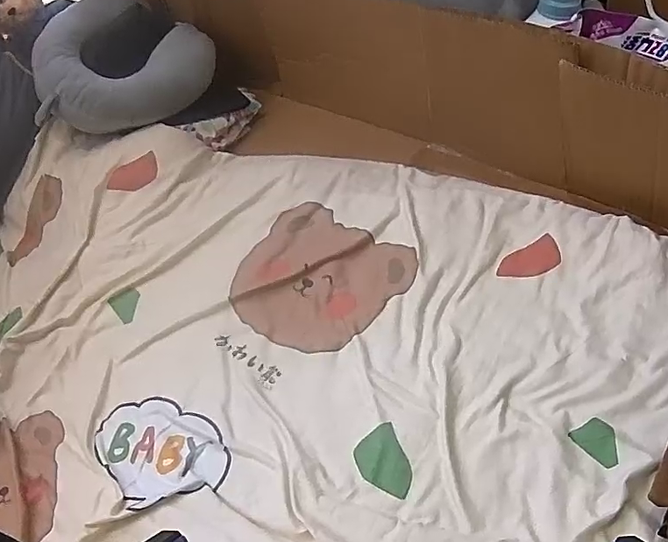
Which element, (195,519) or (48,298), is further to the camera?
(48,298)

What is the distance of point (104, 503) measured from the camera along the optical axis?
2.041ft

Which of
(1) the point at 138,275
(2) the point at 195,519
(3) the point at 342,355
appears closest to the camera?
(2) the point at 195,519

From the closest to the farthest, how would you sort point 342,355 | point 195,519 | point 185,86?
1. point 195,519
2. point 342,355
3. point 185,86

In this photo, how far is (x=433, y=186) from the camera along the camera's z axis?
831 millimetres

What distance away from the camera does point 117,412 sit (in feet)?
2.31

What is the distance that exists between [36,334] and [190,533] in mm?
379

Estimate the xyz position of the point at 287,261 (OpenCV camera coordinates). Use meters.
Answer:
(-0.057, -0.012, 0.790)

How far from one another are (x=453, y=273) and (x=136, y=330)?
15.24 inches

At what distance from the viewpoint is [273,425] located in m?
0.65

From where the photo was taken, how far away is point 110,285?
2.722 feet

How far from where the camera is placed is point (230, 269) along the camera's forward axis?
0.80 metres

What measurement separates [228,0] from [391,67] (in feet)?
0.97

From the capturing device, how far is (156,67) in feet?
3.08

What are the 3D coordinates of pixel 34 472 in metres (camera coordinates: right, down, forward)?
(-0.352, 0.216, 0.672)

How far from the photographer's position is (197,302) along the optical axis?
782 mm

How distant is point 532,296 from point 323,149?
0.41 m

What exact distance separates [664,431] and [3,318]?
2.730ft

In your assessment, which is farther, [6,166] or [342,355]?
[6,166]

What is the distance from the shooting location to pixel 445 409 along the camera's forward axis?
621mm

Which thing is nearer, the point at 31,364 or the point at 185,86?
the point at 31,364

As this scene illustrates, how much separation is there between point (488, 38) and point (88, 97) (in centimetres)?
56.4

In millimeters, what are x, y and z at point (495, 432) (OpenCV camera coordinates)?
(154, 152, 595)
